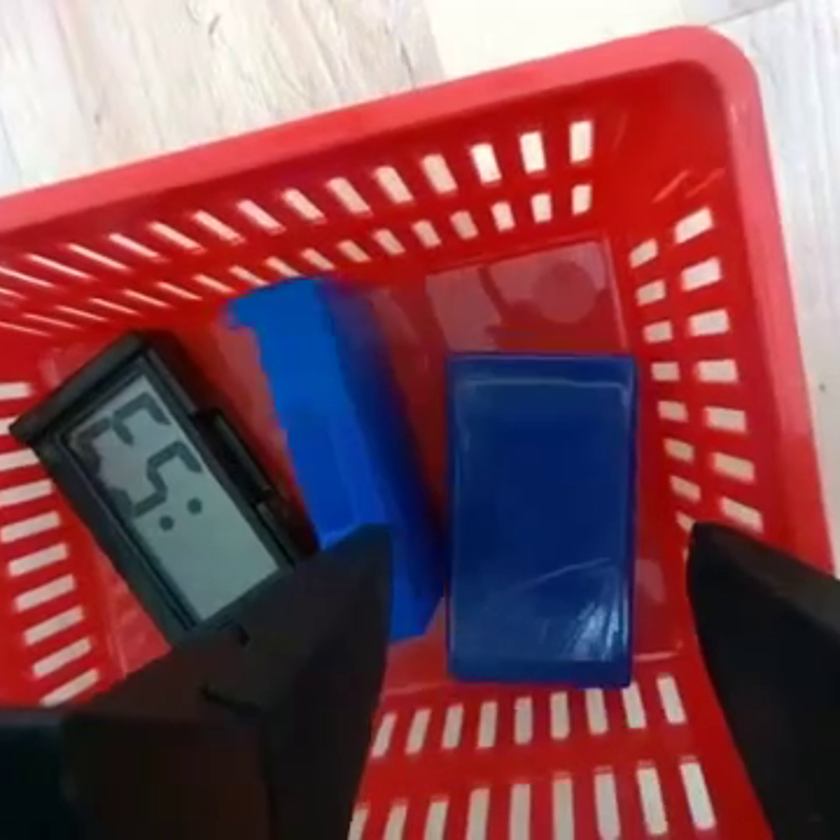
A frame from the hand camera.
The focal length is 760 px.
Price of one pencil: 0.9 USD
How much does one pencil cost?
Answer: 0.9 USD
What's the distance between the gripper's fingertips and the display near (159, 488)?
Answer: 89 mm.
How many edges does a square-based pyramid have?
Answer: Eight edges
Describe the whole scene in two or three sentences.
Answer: A red basket with slotted sides sits on a pale, wood-look surface. Inside it are a black digital clock with a grey screen and two blue block-shaped objects. Dark gripper fingers reach in from the bottom of the view.
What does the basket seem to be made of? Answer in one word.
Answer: Plastic
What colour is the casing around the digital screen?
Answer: Black
